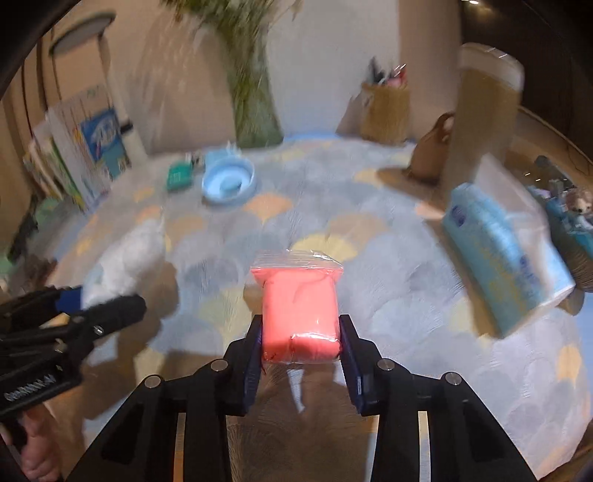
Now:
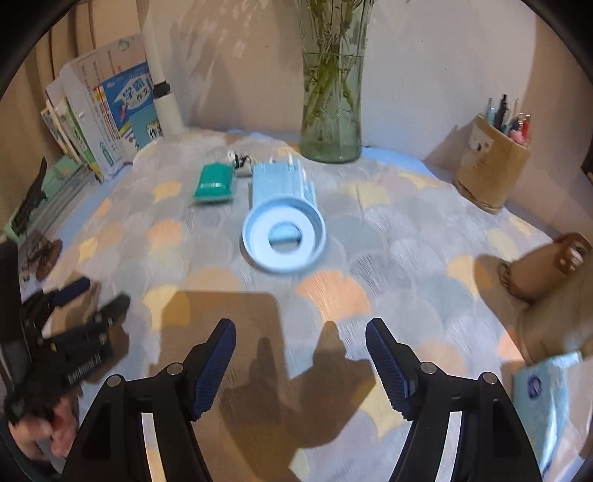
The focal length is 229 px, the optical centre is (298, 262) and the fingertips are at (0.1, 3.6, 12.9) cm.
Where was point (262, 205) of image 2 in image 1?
[212, 169]
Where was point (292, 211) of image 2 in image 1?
[233, 169]
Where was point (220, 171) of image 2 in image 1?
[182, 166]
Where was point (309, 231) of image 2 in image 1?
[246, 177]
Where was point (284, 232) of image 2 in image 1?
[230, 184]
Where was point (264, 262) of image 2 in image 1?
[218, 200]
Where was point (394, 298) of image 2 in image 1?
[312, 198]
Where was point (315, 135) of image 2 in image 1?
[246, 133]
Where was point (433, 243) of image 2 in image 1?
[341, 168]
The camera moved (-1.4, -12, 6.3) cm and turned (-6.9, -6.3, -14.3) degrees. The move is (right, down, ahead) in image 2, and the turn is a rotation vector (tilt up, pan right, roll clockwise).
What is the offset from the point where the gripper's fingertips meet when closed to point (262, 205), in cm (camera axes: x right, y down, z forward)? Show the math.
In image 1: (212, 169)
Lens distortion: too large to triangulate
Estimated depth ≈ 18.6 cm
Right of the camera ≈ -3.1 cm
Down from the camera ≈ -4.8 cm
Offset = (right, down, depth) - fingertips = (-3.1, -4.8, 18.6) - (0.1, 3.6, 12.9) = (-3.2, -8.4, 5.7) cm
Between the fingers? no
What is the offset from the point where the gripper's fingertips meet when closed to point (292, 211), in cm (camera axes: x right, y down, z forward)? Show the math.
In image 1: (233, 169)
Lens distortion: too large to triangulate
Estimated depth ≈ 19.8 cm
Right of the camera = (x - centre x) · depth / focal length = (292 - 298) · 19.8 / 229 = -0.5 cm
Down from the camera = (y - centre y) · depth / focal length = (211 - 262) · 19.8 / 229 = -4.4 cm
Offset = (right, down, depth) - fingertips = (-0.5, -4.4, 19.8) - (0.1, 3.6, 12.9) = (-0.6, -8.0, 6.9) cm
Between the fingers? no
